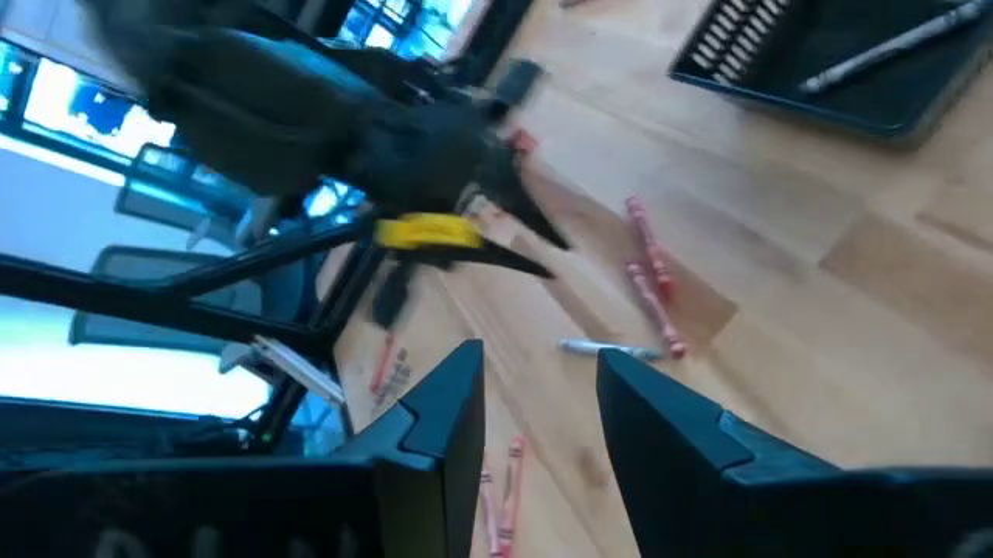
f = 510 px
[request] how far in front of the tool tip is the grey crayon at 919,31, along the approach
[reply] Approximately 20.6 cm.
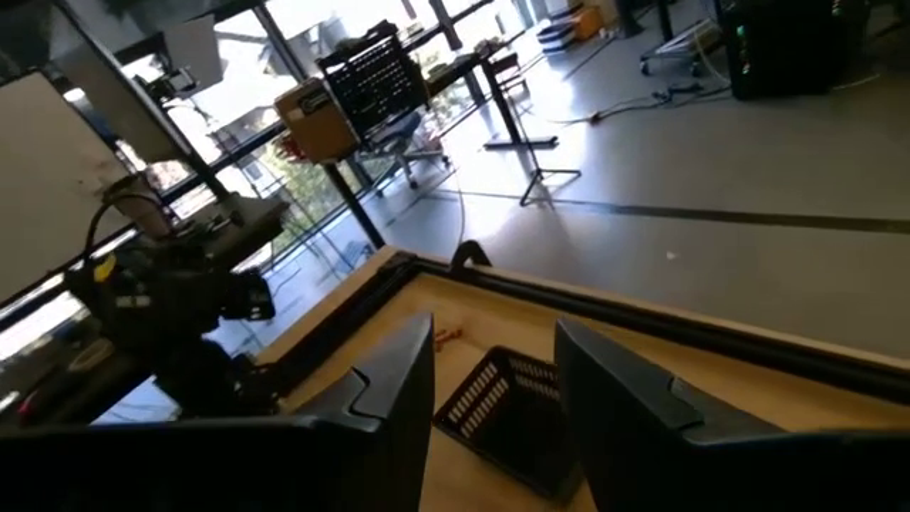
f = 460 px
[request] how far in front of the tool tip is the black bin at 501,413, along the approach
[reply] Approximately 31.1 cm.
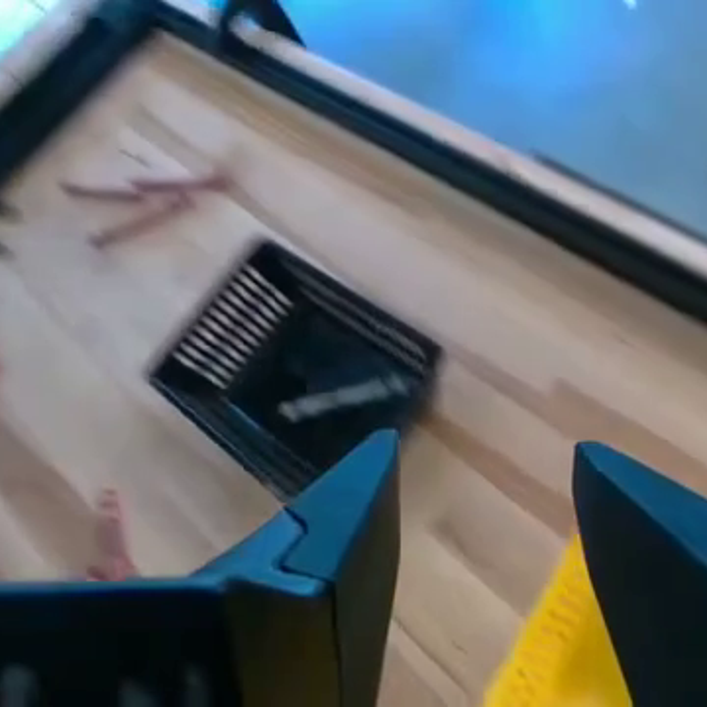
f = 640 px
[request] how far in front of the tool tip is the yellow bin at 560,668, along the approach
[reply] Approximately 13.8 cm.
